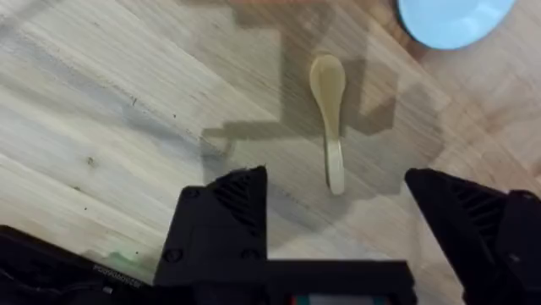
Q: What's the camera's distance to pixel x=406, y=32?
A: 21.0 centimeters
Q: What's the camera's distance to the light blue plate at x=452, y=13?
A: 20.2 centimeters
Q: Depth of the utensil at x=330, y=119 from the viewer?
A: 23.0 centimeters
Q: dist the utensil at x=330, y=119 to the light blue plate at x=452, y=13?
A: 10.4 centimeters
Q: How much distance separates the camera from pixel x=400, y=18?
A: 20.5 centimeters
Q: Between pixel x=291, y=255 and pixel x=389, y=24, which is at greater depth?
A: pixel x=291, y=255
